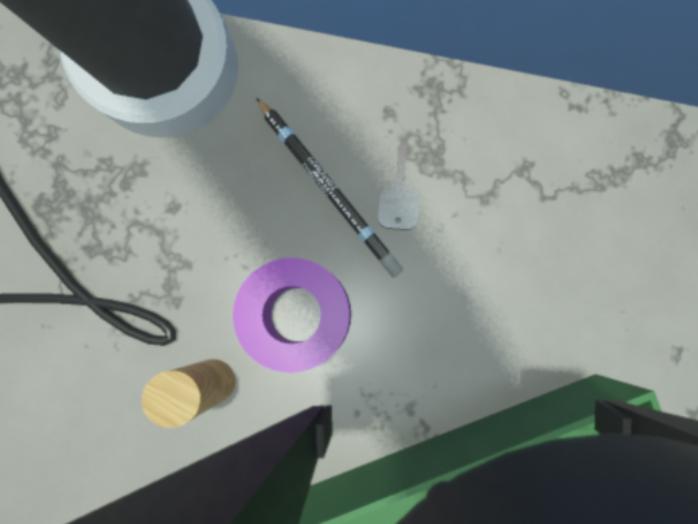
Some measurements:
Checking the cylinder seen at (187, 392) against the key seen at (398, 200), the one with less depth is the cylinder.
From the viewpoint of this photo, the spot at pixel (23, 330) is 9in away.
The range from the camera to the pencil seen at (331, 190) is 9in.
Measured in 3D, the distance from the key seen at (398, 200) to the cylinder seen at (187, 392) is 6in.
